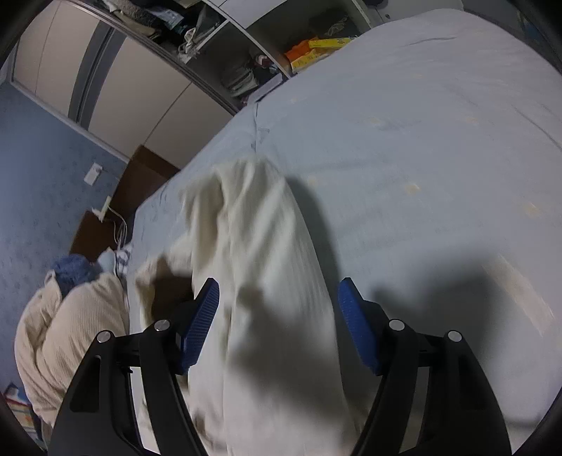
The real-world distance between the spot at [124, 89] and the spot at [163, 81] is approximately 29.1 cm.
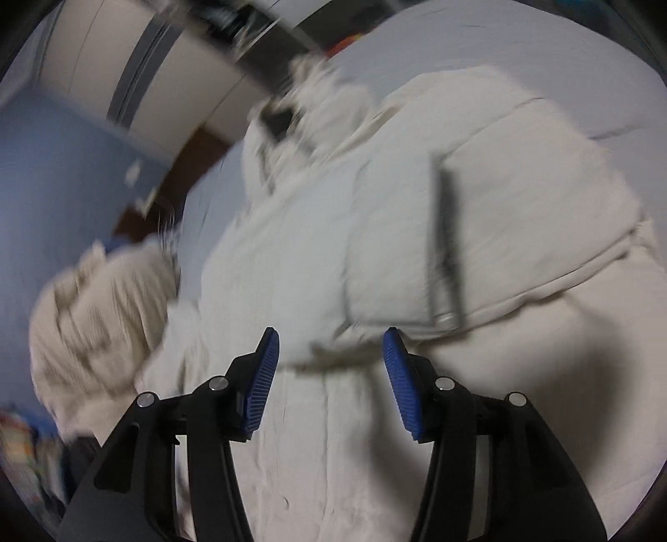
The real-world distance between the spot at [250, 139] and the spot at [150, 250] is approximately 69.7 cm.
